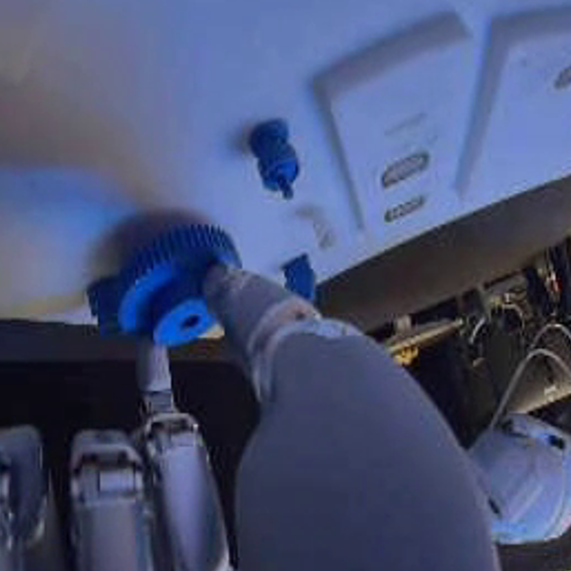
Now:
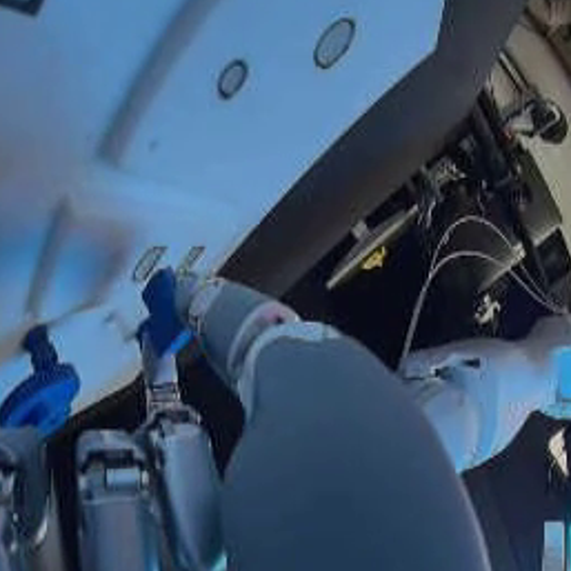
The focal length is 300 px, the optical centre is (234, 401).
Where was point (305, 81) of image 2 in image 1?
[561, 121]
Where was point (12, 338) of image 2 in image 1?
[260, 103]
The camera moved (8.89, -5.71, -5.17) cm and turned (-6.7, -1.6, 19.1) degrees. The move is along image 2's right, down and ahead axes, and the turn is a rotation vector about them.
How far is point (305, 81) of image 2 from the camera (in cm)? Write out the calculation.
Match in image 1: (561, 121)
Lens distortion: too large to triangulate
Depth by eye ≈ 9.9 cm
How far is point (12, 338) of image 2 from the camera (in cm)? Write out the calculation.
Match in image 1: (260, 103)
Lens distortion: too large to triangulate
Depth by eye ≈ 11.8 cm
